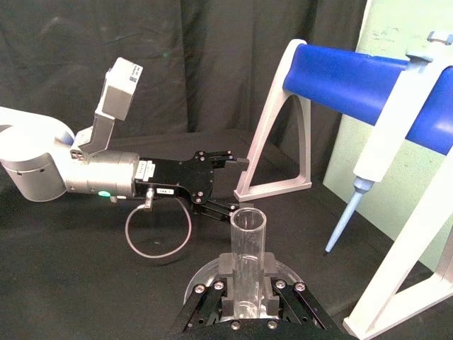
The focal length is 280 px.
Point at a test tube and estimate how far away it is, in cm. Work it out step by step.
Location: (248, 219)
Edge pixels: (233, 263), (263, 263)
Span in pixels = 263 - 233 = 30 px
True span ≈ 1.5 cm
Depth = focal length × true span / span in pixels = 280 × 1.5 / 30 = 14.0 cm
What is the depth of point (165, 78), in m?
0.715
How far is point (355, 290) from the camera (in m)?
0.364
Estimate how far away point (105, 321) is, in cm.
30.3
